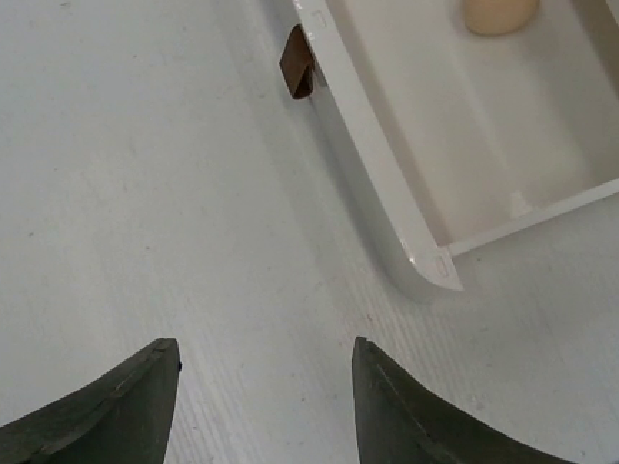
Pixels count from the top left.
Straight-line range from the fingertips to the drawer at pixel (469, 139): 8.5 in.
